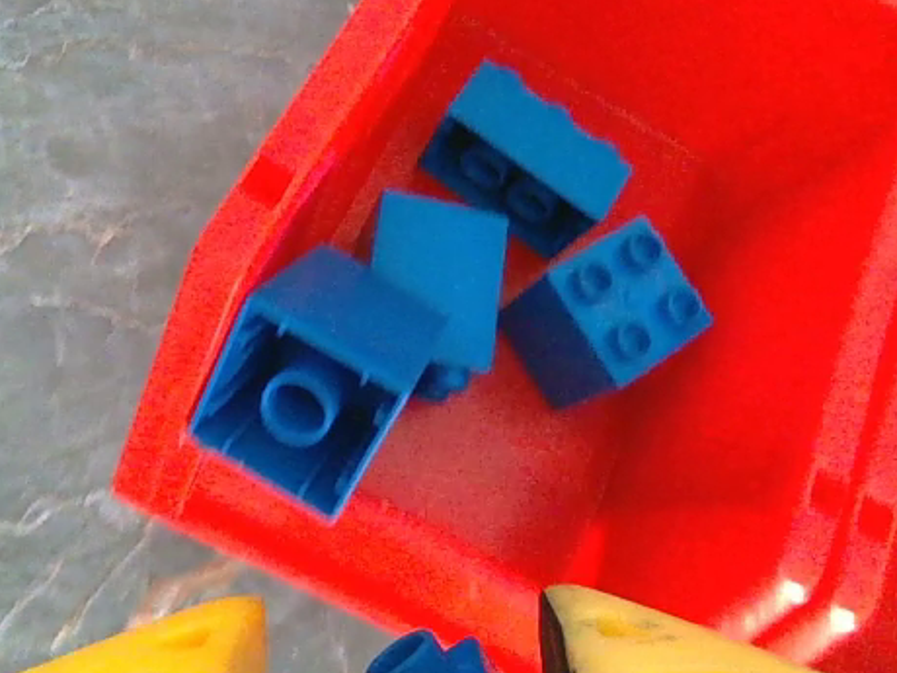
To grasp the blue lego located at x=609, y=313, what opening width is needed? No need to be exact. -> 32mm
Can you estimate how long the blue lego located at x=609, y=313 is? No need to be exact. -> 47mm
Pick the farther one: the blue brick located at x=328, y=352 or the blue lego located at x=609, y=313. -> the blue lego
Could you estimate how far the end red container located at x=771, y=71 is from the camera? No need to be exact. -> 199mm
